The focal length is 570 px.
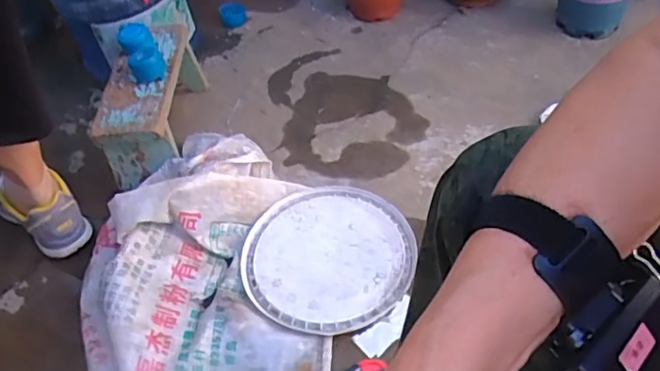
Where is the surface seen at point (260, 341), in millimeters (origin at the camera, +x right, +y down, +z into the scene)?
(-92, 209, 774)

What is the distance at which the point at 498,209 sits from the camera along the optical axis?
264mm

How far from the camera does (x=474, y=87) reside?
1.114 metres

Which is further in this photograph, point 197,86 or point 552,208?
point 197,86

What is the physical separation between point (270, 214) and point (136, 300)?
0.244m

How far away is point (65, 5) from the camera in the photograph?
1068 mm

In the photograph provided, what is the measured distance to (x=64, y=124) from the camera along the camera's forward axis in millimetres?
1177

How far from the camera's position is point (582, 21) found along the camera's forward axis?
1139 mm

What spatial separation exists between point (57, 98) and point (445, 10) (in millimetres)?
871

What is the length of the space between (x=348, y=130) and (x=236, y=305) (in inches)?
16.33

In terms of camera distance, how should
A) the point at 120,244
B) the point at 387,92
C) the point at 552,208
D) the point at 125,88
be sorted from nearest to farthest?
the point at 552,208
the point at 120,244
the point at 125,88
the point at 387,92

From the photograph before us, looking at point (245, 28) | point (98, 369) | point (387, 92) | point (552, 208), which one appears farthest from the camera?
point (245, 28)

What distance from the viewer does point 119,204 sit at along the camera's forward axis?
32.44 inches

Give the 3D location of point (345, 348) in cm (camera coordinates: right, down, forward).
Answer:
(2.1, 22.0, 77.7)

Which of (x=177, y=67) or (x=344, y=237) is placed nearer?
(x=344, y=237)

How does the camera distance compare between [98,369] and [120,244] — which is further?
[120,244]

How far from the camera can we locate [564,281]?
24.1cm

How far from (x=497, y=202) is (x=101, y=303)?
0.668 meters

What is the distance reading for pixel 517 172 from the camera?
0.897ft

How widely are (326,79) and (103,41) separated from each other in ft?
1.460

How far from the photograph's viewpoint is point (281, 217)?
3.018 feet

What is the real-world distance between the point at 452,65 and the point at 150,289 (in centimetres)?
72.8

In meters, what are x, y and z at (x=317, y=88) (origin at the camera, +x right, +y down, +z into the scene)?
(-0.026, -0.203, 1.181)
